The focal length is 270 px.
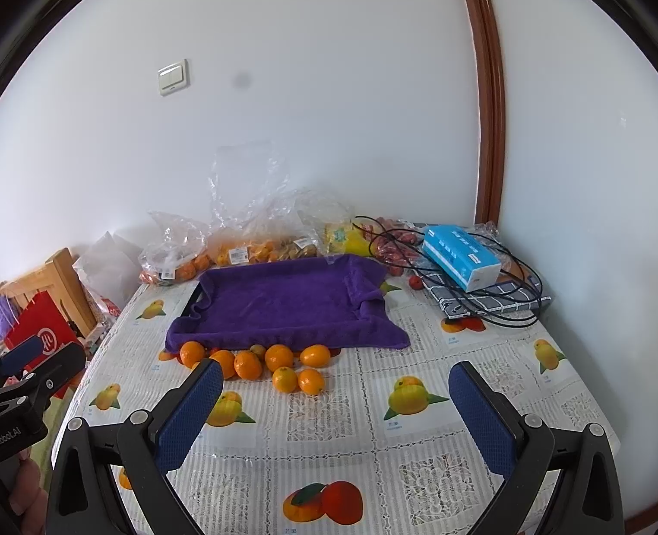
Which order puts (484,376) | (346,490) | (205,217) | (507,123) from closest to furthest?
(346,490) → (484,376) → (507,123) → (205,217)

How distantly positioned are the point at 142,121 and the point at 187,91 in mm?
158

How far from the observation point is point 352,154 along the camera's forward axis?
0.61 metres

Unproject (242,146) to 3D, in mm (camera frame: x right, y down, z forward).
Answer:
(-176, -248, 481)

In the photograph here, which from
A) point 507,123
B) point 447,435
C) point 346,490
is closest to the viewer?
point 346,490

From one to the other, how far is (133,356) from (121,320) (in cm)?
15.9

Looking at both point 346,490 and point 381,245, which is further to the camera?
point 381,245

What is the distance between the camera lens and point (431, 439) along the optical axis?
0.24 metres

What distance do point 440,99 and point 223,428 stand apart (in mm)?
794

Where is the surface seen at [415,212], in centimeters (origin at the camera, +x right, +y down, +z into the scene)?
(23.6, -15.3, 69.3)

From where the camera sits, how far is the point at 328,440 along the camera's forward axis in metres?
0.26

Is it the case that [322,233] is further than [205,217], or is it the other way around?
[205,217]

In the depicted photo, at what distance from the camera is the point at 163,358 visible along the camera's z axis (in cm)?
37.7

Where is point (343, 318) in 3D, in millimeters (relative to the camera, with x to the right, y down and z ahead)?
(24, 83, 429)

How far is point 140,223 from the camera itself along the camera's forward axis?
0.67 meters

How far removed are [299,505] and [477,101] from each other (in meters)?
0.87

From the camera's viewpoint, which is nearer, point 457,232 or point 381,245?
point 457,232

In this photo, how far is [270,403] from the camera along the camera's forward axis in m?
0.31

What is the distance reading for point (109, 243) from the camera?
573 mm

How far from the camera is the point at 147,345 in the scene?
40.7 cm

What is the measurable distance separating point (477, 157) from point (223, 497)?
2.848 feet

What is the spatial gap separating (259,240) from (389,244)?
0.29 meters

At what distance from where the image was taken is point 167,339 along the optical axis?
1.265ft
